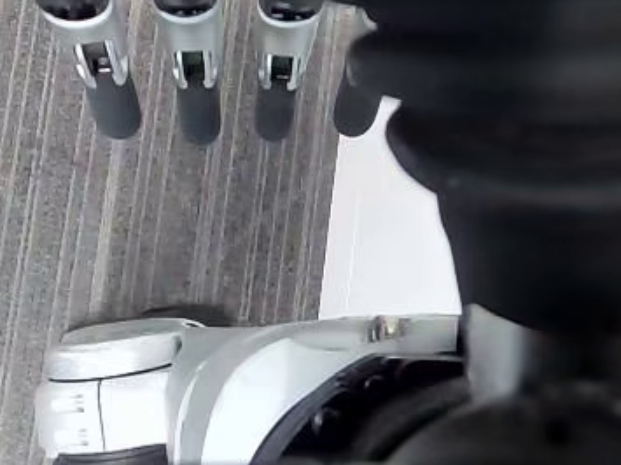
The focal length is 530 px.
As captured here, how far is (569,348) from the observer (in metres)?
0.081

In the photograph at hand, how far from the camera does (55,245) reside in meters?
0.521

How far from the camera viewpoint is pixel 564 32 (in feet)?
0.191

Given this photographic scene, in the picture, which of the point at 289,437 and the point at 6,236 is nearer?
the point at 289,437

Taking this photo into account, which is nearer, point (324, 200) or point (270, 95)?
point (270, 95)

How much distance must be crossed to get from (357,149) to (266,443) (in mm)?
447

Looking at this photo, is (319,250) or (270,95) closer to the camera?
(270,95)

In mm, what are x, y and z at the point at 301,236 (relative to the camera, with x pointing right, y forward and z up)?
(-8, 585, -4)

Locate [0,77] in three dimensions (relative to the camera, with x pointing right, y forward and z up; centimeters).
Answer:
(-30.8, 51.4, 15.5)

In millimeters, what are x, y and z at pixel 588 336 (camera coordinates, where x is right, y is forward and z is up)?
(41, 80, -15)

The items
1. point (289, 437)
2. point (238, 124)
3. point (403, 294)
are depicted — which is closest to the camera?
point (289, 437)

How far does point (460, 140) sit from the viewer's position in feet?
0.237

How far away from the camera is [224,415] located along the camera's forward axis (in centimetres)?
18.4

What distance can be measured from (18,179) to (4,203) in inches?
1.09

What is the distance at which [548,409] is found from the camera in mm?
64

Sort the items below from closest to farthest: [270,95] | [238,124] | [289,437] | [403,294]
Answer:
[289,437], [270,95], [403,294], [238,124]

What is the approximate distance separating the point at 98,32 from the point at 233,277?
42.5 cm

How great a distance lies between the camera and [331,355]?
0.183 meters

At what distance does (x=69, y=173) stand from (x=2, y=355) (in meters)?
0.191

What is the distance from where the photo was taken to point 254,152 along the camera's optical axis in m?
0.577

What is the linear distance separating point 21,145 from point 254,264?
265 millimetres

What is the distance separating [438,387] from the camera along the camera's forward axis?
145 millimetres
